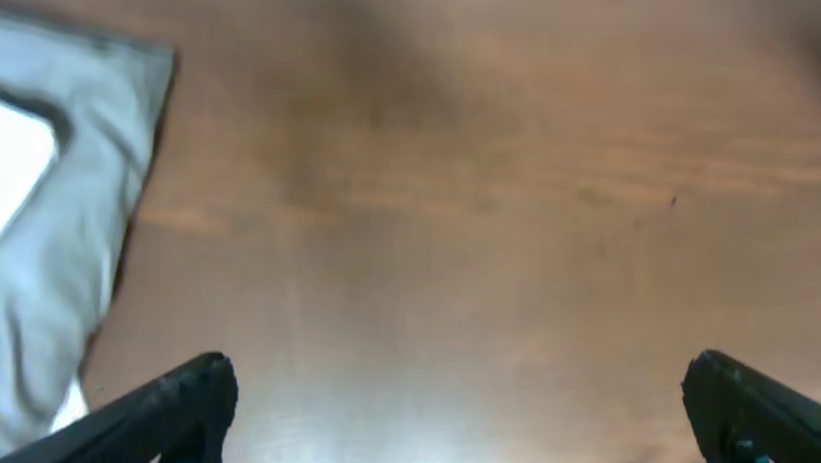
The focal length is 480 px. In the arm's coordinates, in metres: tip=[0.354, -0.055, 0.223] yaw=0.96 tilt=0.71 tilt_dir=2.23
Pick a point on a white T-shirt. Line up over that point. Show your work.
White T-shirt: at (67, 221)
Where the gripper would land: (372, 332)
Error right in the image ≈ -0.163 m
Error up in the image ≈ 0.055 m
Image right, in the arm's axes = (cos(yaw), sin(yaw)) = (cos(0.96), sin(0.96)) = (0.574, 0.819)
Image up, in the arm's axes = (-sin(yaw), cos(yaw)) = (-0.819, 0.574)
Move = error right × image right + error up × image up = -0.163 × (0.574, 0.819) + 0.055 × (-0.819, 0.574) = (-0.139, -0.102) m
Goal = tip + move = (0.354, -0.055) + (-0.139, -0.102) = (0.215, -0.157) m
Length of the move = √((-0.139)² + (-0.102)²) = 0.172 m
Lined up before moving (within 0.02 m)? 0.172 ≥ 0.02, so no
